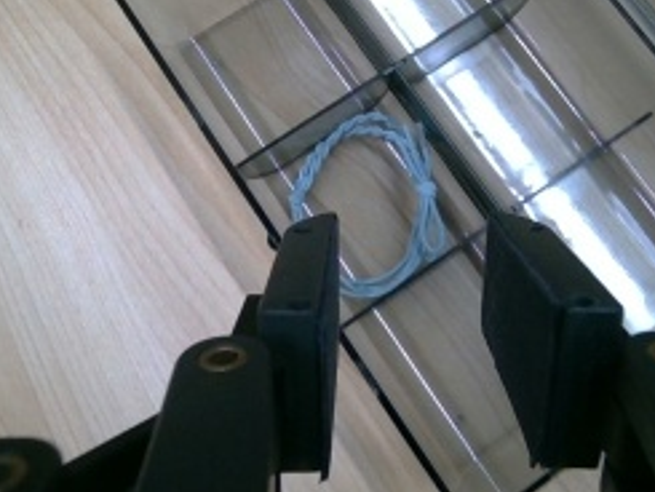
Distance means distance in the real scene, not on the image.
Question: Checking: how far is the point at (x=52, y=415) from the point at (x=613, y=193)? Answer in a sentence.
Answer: The Euclidean distance from the point at (x=52, y=415) to the point at (x=613, y=193) measures 205 mm.

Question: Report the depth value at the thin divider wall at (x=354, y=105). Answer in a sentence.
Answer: The scene depth at the thin divider wall at (x=354, y=105) is 190 mm.

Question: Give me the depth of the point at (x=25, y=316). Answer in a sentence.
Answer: The point at (x=25, y=316) sits 203 mm from the camera.

